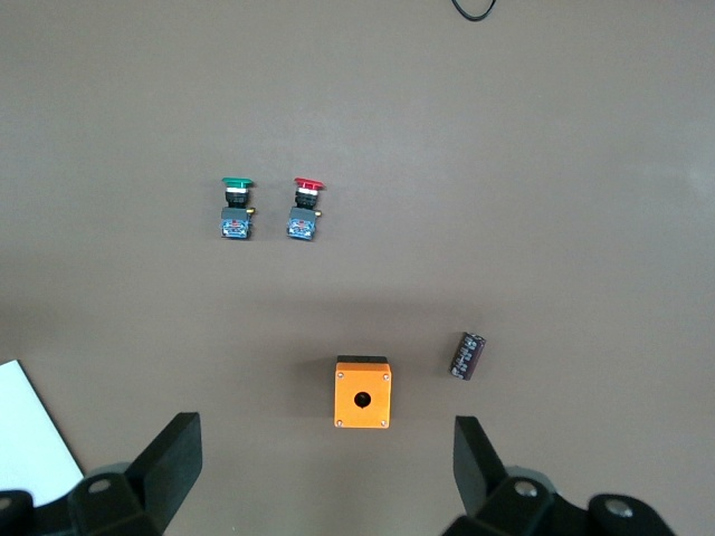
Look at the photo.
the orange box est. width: 3 inches
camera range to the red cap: 22 inches
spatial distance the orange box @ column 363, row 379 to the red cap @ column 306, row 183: 10 inches
